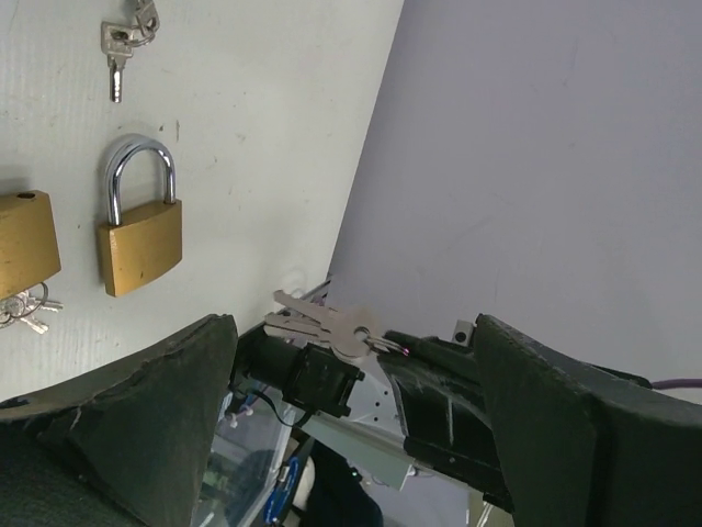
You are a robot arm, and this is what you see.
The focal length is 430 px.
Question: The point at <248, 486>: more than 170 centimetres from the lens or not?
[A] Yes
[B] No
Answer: [B]

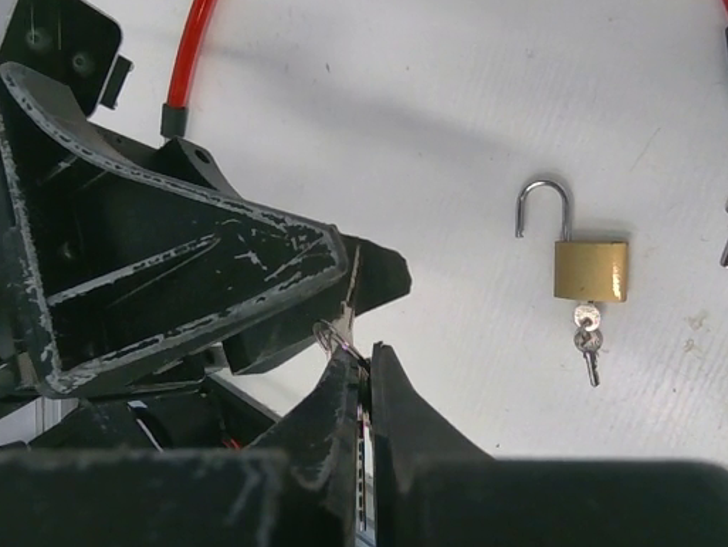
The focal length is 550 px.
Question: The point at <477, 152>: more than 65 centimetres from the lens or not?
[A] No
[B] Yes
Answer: [A]

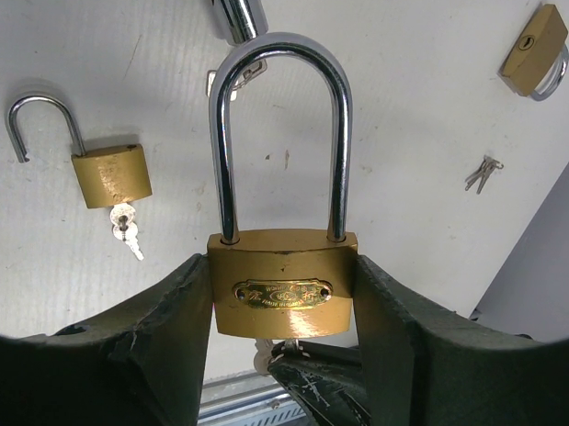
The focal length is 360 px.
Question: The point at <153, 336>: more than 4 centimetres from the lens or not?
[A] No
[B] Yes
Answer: [B]

